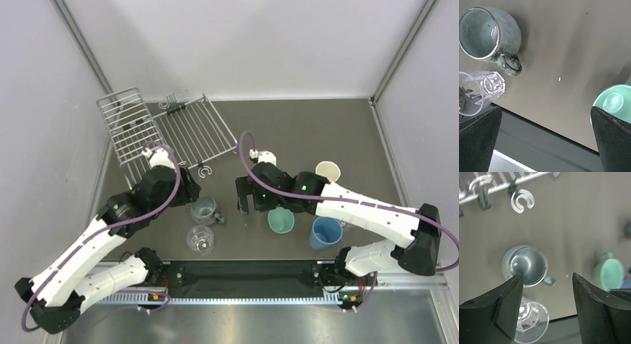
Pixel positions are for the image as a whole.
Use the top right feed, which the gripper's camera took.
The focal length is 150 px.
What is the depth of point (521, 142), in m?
0.370
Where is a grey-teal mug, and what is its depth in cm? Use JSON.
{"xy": [484, 32], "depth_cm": 30.8}
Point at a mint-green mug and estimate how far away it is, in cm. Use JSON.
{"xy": [624, 105], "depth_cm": 28.2}
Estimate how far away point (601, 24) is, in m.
0.267
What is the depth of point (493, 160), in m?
0.408
